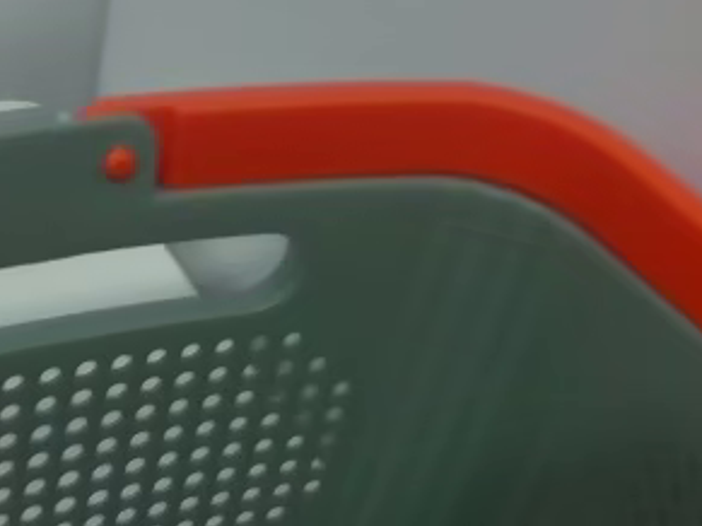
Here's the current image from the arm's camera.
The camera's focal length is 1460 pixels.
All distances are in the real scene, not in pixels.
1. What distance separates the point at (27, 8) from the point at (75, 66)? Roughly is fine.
4 cm
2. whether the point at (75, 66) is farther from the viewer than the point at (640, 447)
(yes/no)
yes
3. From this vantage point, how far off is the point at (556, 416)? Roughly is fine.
43 cm
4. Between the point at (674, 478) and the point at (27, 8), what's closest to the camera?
the point at (674, 478)
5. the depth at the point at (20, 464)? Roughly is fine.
39 cm
